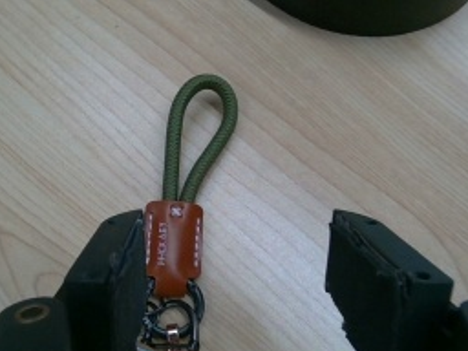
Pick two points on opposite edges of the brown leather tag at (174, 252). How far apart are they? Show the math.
Physical span ≈ 4.0 cm
Edge pixels: (174, 202), (174, 297)
Span in the image = 297 − 202 = 95 px
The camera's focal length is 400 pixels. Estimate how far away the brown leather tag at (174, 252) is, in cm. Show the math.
Depth = focal length × physical span / span in the image = 400 × 4.0 / 95 = 16.8 cm
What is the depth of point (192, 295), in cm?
16.7
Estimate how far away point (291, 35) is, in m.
0.209
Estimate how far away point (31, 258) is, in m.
0.178
